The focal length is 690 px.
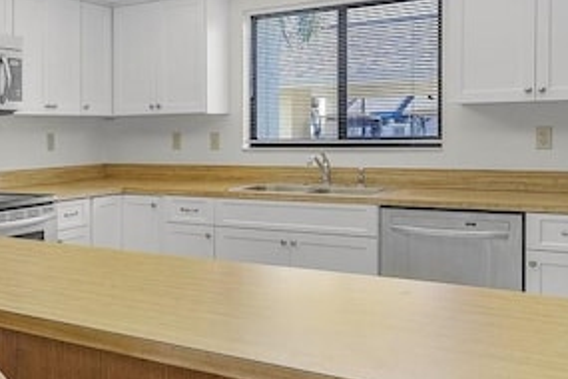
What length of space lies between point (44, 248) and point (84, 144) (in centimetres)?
335

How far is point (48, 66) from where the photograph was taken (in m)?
4.28

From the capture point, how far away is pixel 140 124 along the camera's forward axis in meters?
5.20

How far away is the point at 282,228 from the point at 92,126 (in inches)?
77.5

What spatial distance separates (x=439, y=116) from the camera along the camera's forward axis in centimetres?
435

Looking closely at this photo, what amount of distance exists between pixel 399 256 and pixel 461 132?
3.06 feet

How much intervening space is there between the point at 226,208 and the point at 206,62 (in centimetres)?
103

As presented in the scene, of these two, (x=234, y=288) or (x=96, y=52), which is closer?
(x=234, y=288)

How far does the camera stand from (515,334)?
1271 mm

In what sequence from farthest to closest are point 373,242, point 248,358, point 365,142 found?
point 365,142
point 373,242
point 248,358

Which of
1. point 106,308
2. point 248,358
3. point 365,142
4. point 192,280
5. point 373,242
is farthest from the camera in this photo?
point 365,142

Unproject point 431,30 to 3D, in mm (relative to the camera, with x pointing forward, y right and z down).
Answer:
(4344, 854, -954)

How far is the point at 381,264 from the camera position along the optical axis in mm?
3812

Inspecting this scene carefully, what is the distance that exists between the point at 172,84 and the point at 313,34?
1000 millimetres

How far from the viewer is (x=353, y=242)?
12.6ft

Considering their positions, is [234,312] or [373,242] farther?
[373,242]

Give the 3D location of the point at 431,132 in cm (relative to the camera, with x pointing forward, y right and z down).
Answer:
(440, 85, -35)

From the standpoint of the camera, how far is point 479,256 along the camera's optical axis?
362 centimetres

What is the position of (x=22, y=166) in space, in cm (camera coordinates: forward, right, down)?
(450, -177, -15)

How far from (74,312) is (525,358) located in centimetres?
75

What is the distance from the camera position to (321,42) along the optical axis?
4659mm

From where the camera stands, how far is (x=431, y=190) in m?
4.25

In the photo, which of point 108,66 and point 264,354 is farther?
point 108,66
